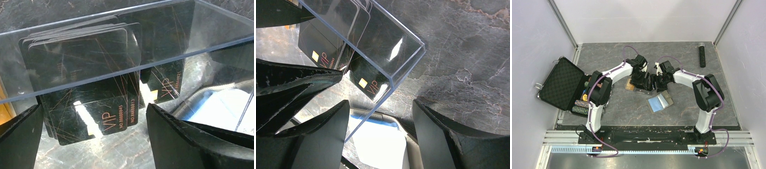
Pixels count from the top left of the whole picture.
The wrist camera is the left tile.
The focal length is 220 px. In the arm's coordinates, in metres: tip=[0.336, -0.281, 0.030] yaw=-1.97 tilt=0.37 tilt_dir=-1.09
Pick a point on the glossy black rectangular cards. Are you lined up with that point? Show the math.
Glossy black rectangular cards: pixel (92, 111)
Going straight down, the gripper lands at: (94, 108)
Offset right in the image ≈ -0.002 m
Offset up in the image ≈ -0.001 m
Image right, in the arm's axes = (cos(yaw), sin(yaw)) = (cos(-1.97), sin(-1.97)) = (-0.389, -0.921)
Image up, in the arm's axes = (-sin(yaw), cos(yaw)) = (0.921, -0.389)
Move = offset right × image right + offset up × image up = -0.002 × (-0.389, -0.921) + (-0.001) × (0.921, -0.389) = (0.000, 0.002) m
New position = tip + move = (0.336, -0.281) + (0.000, 0.002) = (0.336, -0.279) m
Length of the move = √(0.000² + 0.002²) = 0.002 m
Lined up (within 0.02 m)? 0.002 < 0.02, so yes
